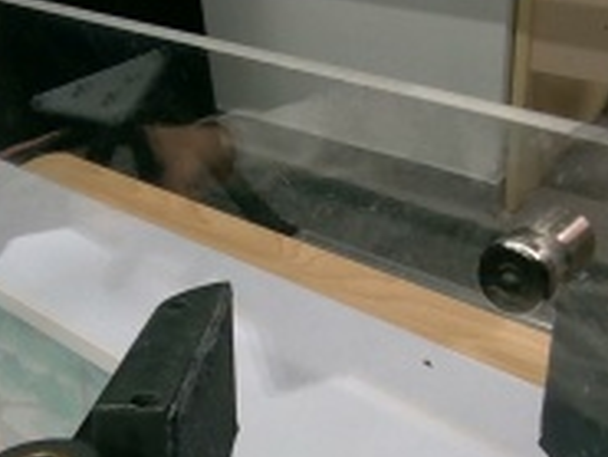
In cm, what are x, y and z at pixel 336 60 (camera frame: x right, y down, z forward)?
(7.3, -36.0, 158.3)

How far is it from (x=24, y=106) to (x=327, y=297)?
70 millimetres

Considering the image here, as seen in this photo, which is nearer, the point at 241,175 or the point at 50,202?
the point at 241,175

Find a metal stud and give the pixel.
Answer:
(534, 264)

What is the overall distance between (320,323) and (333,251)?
1.3cm

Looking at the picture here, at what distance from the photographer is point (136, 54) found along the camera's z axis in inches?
4.33

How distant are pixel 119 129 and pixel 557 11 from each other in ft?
4.29

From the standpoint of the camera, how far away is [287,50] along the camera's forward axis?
5.412 feet

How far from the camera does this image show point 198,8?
143.8 centimetres

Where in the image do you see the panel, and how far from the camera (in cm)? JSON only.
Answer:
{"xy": [47, 166], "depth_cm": 13.6}

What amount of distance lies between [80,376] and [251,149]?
0.260ft

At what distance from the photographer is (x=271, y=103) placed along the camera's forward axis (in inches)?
3.78

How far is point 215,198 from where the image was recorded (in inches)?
4.30

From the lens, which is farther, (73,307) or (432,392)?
(73,307)

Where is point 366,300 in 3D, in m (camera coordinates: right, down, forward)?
(0.009, 0.010, 0.097)

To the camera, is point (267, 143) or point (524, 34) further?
point (524, 34)

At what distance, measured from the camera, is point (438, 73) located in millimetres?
1450

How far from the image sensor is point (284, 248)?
0.339ft

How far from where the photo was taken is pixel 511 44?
1.33 m
